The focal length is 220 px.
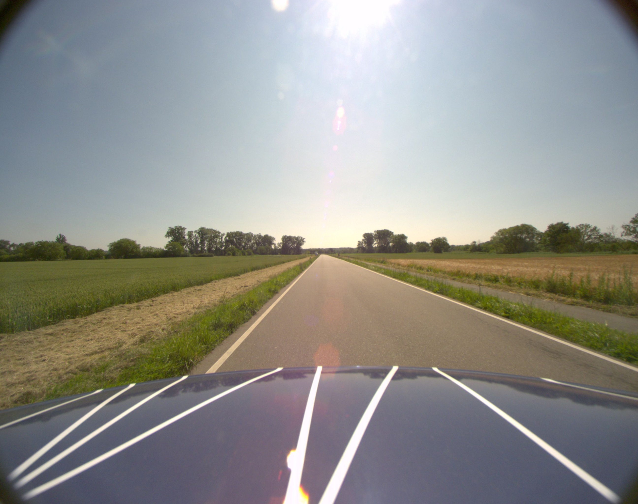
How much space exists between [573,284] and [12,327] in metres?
19.6

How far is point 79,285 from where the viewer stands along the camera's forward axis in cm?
1419

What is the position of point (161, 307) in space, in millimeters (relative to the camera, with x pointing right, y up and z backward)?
(-6923, -2288, -9740)

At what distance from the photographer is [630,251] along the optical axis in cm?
6257

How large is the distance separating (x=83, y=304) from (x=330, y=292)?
8.96 meters

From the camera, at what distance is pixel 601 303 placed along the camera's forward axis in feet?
24.0

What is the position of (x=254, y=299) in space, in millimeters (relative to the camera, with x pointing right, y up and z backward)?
(-2035, -1376, -6898)

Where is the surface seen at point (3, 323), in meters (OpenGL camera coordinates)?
(-8.48, -1.84, -6.00)

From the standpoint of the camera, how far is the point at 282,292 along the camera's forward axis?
9677 millimetres

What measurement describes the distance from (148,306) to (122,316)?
163 centimetres

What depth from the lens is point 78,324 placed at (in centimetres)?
723

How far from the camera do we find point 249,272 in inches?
982

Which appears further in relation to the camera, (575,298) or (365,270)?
(365,270)

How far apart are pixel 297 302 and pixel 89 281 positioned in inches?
716

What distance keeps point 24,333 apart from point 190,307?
13.8 ft

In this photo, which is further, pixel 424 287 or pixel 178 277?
pixel 178 277

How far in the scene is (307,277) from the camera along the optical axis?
15377 millimetres

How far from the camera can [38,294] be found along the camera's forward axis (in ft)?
33.5

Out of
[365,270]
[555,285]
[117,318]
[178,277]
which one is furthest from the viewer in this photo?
[365,270]

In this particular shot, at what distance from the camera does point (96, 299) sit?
29.0 feet

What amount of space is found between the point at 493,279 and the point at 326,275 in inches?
386

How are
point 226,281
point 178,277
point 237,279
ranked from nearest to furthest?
point 178,277, point 226,281, point 237,279

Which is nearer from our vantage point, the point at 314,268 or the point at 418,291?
the point at 418,291
